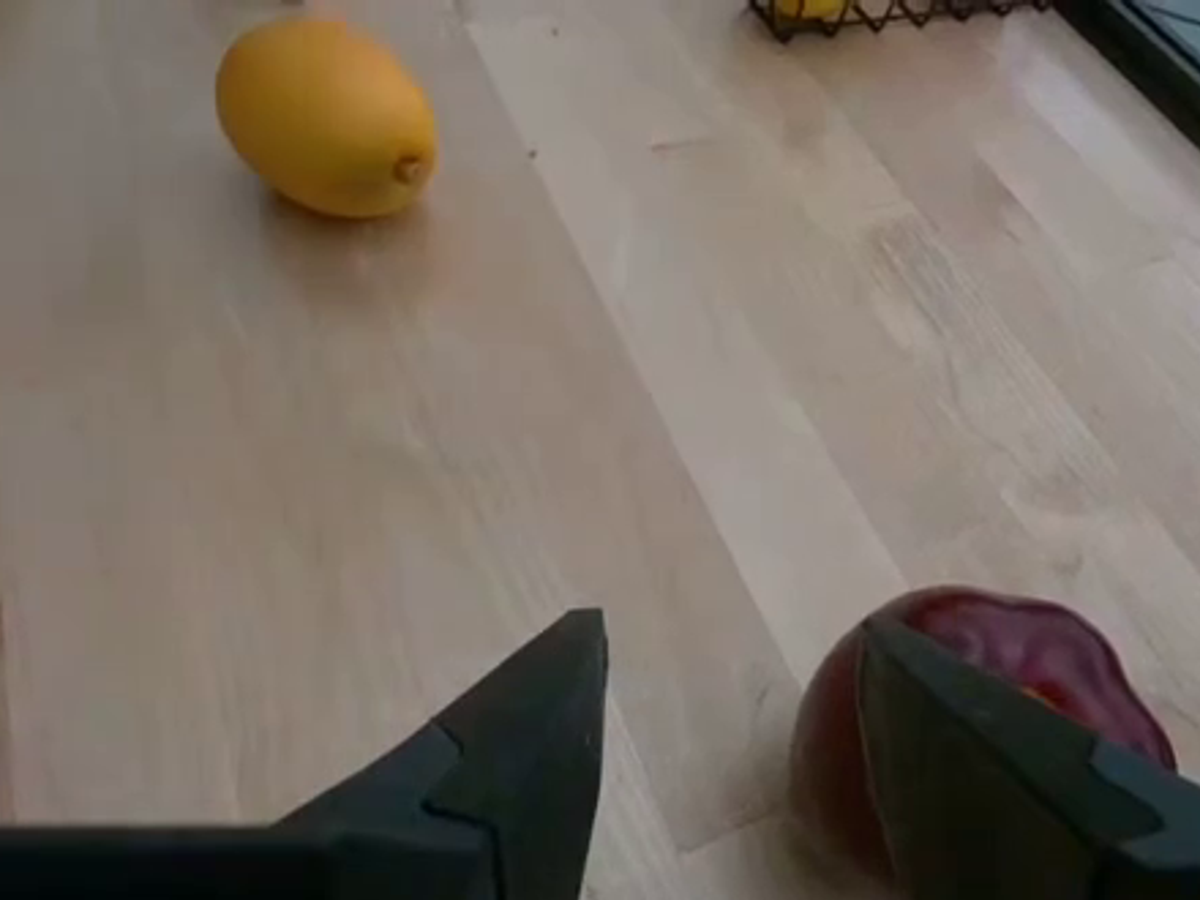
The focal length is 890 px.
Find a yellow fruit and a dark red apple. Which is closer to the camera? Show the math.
Yellow fruit: pixel (320, 105), depth ≈ 27.1 cm
Dark red apple: pixel (1018, 636), depth ≈ 17.1 cm
Comparison: 17.1 < 27.1
Closer: dark red apple
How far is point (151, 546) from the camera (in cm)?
23.8
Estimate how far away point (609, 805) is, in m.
0.217
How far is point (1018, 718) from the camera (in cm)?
7.7
